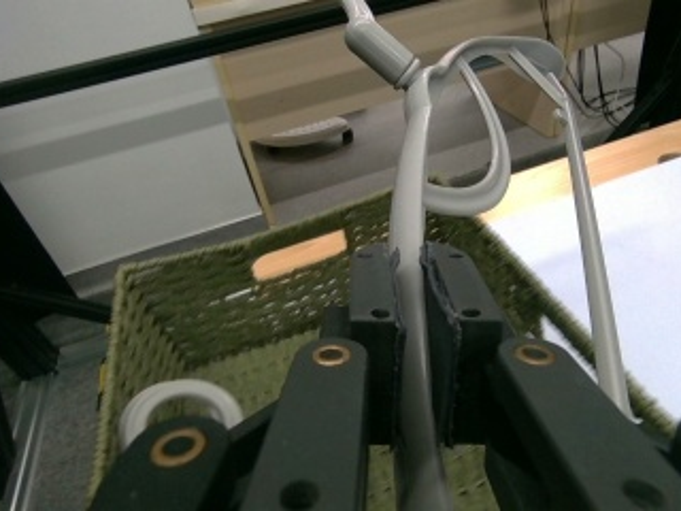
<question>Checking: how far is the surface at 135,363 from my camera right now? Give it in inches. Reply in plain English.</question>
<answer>Relative to the camera, the surface at 135,363 sits at a depth of 12.1 in.</answer>
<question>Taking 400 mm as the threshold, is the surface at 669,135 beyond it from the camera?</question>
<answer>Yes.</answer>
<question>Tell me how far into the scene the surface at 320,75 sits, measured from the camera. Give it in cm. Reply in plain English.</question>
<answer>The camera is separated from the surface at 320,75 by 141.2 cm.</answer>
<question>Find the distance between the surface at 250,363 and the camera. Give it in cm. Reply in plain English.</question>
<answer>The surface at 250,363 sits 39.9 cm from the camera.</answer>
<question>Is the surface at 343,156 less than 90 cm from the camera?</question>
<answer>No.</answer>
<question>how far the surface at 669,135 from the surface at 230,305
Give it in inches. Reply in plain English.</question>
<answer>In the real scene, the surface at 669,135 and the surface at 230,305 are separated by 24.2 in, point to point.</answer>
